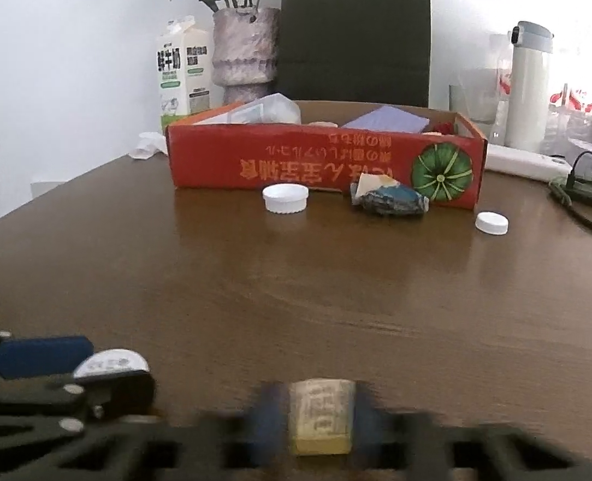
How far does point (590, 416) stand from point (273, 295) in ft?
0.629

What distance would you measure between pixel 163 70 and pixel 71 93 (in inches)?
20.85

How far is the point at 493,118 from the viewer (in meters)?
0.585

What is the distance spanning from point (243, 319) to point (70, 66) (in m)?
1.092

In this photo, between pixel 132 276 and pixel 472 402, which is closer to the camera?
pixel 472 402

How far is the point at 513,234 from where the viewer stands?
0.322 m

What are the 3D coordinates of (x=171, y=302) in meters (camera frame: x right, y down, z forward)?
(-0.077, 0.037, 0.241)

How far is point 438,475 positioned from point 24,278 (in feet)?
1.093

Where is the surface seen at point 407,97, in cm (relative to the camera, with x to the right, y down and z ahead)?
(17.4, -23.3, 60.5)

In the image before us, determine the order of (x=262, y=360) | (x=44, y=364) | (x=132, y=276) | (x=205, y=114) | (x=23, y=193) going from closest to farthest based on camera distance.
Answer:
1. (x=44, y=364)
2. (x=262, y=360)
3. (x=132, y=276)
4. (x=205, y=114)
5. (x=23, y=193)

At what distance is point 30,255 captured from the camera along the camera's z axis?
0.318 metres

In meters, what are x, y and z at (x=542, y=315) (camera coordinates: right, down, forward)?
(0.153, 0.043, 0.216)

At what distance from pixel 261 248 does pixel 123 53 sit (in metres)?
0.856

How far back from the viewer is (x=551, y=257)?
0.284 m

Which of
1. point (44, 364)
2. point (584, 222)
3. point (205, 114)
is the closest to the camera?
point (44, 364)

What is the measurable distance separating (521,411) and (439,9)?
0.701 meters

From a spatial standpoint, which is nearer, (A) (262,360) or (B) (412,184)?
(A) (262,360)

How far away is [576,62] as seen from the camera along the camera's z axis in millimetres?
542

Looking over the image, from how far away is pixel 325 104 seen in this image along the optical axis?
58.1 cm

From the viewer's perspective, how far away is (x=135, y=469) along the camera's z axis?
0.063 metres

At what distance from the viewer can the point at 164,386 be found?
0.177 metres

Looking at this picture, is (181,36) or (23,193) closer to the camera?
(181,36)

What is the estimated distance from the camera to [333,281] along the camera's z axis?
0.842 feet
